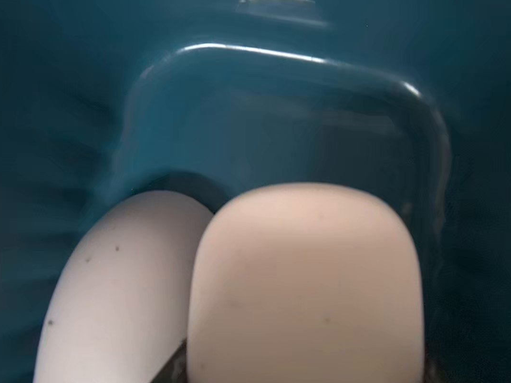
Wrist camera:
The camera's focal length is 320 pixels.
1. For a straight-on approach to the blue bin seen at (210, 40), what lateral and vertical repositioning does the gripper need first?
41 mm left, then 71 mm up.
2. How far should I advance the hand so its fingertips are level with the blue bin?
79 mm.
